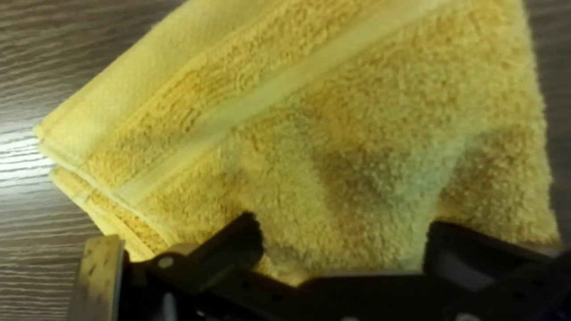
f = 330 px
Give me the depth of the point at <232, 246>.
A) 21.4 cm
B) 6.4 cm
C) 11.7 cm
C
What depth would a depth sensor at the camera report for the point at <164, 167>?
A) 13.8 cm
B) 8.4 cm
A
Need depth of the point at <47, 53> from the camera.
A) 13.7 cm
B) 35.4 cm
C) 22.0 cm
A
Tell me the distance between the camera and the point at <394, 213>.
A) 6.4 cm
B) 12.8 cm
B
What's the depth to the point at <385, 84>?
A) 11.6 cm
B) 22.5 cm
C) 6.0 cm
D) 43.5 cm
A
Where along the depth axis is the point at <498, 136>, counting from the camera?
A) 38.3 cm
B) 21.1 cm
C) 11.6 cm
C
